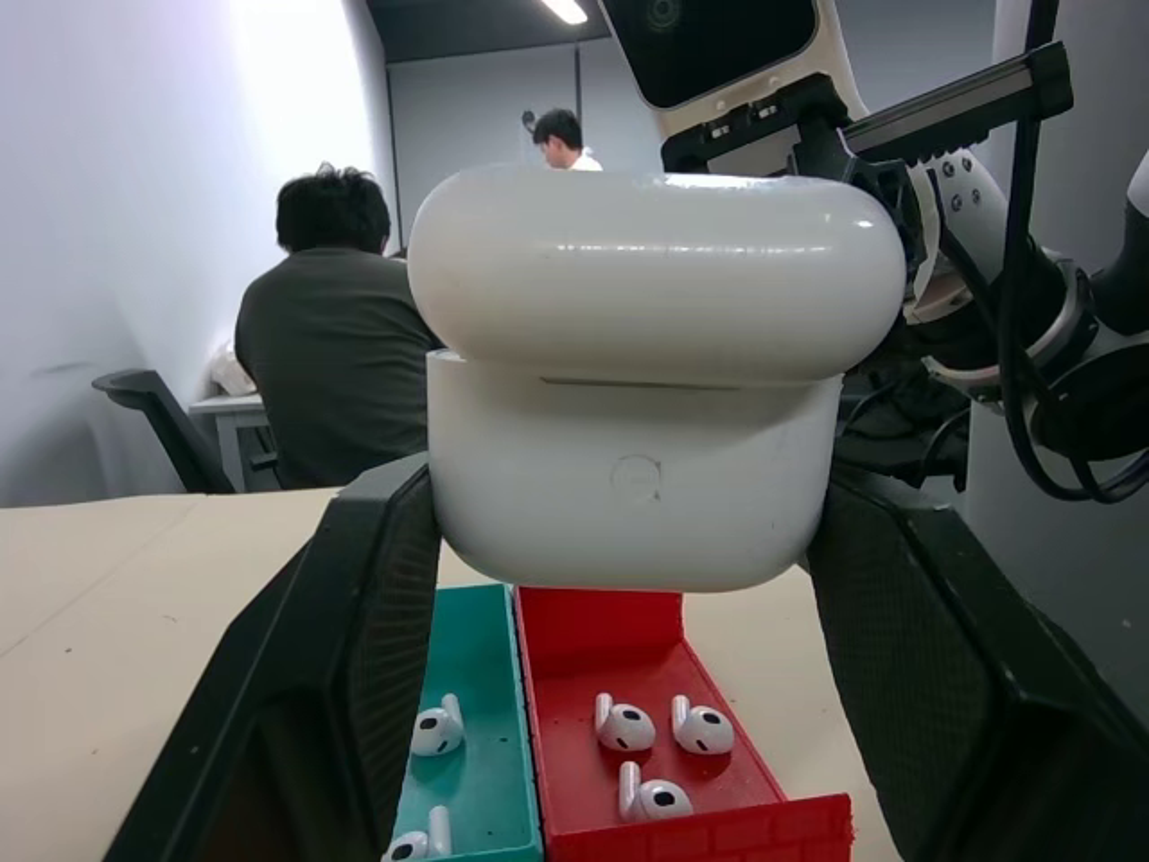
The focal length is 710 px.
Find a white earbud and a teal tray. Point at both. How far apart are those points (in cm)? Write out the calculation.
White earbud: pixel (623, 728), depth ~ 27.0 cm
Teal tray: pixel (485, 782), depth ~ 25.5 cm
Offset across the image ~ 5.3 cm
Depth offset = 27.0 - 25.5 = 1.5 cm
Distance = sqrt(offset across the image**2 + depth offset**2) = sqrt(5.3**2 + 1.5**2) = 5.5 cm
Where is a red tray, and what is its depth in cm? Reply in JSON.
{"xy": [736, 789], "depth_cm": 24.4}
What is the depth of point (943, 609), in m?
0.064
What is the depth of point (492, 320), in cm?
7.5
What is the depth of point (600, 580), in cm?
9.1
